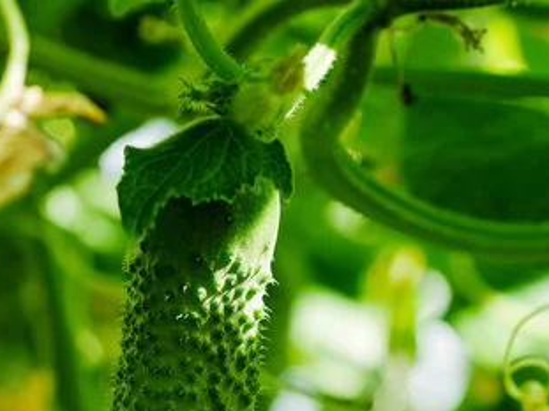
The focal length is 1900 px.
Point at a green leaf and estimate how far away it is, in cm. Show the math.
Position in the image: (198, 170)
Opposite edges: (117, 189), (285, 150)
Size in the image = sqrt((285 - 117)**2 + (189 - 150)**2) = 172 px
True size ~ 3.7 cm
Depth = focal length * true size / size in the image = 1900 * 3.7 / 172 = 40.9 cm
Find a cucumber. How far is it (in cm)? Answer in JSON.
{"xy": [184, 410], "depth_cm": 40.6}
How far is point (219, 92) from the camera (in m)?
0.410
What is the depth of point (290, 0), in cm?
49.2
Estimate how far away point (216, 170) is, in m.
0.399
